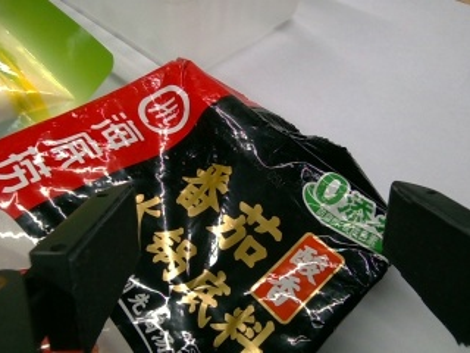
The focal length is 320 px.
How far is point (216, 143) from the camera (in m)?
0.137
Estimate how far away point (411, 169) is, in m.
0.175
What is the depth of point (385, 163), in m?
0.176
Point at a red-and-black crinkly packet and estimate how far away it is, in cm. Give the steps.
Position in the image: (262, 216)
Endpoints: (75, 109), (333, 329)
Span in pixels = √((333 − 75)² + (329 − 109)²) = 339 px
Physical span ≈ 13.5 cm
Depth = focal length × physical span / span in pixels = 320 × 13.5 / 339 = 12.7 cm
